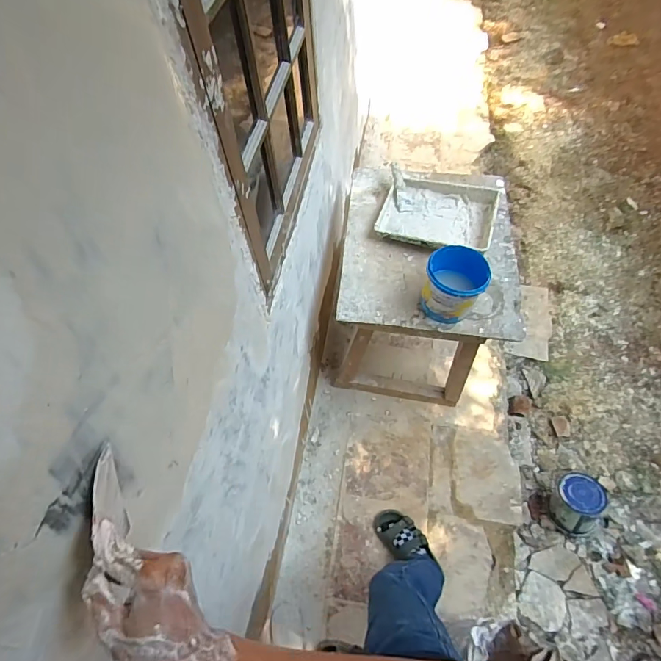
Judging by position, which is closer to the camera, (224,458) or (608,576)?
(224,458)

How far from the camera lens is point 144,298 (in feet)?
1.429

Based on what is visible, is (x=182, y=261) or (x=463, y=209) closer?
(x=182, y=261)

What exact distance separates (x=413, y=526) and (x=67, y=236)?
1347 millimetres

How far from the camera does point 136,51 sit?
37.8 cm

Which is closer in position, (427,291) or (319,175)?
(427,291)

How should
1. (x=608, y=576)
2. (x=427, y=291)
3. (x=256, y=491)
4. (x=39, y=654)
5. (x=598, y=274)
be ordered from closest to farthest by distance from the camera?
1. (x=39, y=654)
2. (x=256, y=491)
3. (x=427, y=291)
4. (x=608, y=576)
5. (x=598, y=274)

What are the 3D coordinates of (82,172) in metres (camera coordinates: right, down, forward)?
(-0.196, -0.125, 0.329)

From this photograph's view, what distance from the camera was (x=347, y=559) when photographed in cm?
136.8

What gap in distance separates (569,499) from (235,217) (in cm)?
140.6

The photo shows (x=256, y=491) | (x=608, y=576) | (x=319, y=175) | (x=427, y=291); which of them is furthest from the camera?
(x=608, y=576)

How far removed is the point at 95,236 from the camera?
0.356 meters

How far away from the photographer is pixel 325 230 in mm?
1471

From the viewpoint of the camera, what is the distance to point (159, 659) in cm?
31.7

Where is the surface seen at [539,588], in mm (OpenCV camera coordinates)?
(711, 878, 1442)

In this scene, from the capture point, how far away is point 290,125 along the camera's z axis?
0.991 metres

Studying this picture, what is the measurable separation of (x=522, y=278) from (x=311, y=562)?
1.648 metres

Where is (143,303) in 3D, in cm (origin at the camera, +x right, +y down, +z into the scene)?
(-19.4, -2.8, 43.5)

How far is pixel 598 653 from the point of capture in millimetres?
1358

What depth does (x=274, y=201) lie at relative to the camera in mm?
911

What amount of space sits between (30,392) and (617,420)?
2.020m

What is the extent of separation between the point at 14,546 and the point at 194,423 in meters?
0.299

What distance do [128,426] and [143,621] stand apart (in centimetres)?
18.4
